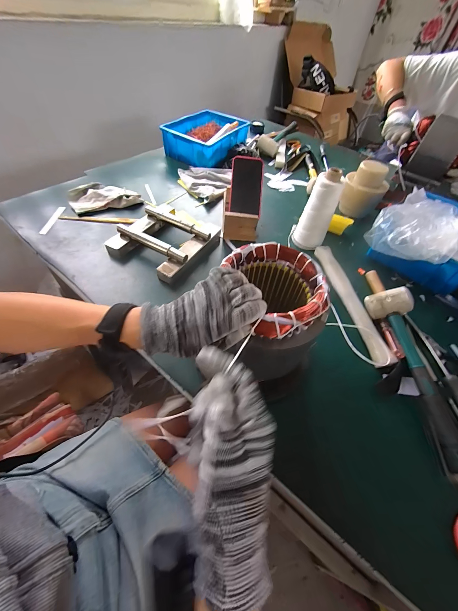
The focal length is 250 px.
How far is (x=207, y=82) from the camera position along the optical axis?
3.527ft

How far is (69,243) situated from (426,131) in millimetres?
1044

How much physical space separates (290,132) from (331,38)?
4.409 feet

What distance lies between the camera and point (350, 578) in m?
0.54

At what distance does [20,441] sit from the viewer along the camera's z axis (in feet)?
1.65

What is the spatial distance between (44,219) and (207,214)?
0.41 metres

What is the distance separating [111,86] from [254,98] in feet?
3.36

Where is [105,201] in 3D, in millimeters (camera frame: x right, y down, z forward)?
(-319, -268, 635)

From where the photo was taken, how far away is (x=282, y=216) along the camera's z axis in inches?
27.24

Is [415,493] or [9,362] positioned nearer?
[415,493]

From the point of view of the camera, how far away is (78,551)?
31.2 cm

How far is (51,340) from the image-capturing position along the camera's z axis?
0.28 metres

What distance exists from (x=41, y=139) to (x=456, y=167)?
61.11 inches

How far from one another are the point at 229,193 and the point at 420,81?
33.43 inches

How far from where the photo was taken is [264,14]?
1.35 metres

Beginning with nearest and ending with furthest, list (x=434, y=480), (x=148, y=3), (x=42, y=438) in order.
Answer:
(x=434, y=480) < (x=42, y=438) < (x=148, y=3)

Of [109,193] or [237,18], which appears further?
[237,18]

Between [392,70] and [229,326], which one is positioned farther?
[392,70]

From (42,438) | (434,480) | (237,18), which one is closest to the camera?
(434,480)

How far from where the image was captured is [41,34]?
765 mm

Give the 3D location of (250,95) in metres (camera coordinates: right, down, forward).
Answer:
(0.131, -1.307, 1.528)

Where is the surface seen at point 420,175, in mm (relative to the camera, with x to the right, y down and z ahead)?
(629, -429, 808)

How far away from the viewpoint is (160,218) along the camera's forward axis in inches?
22.76
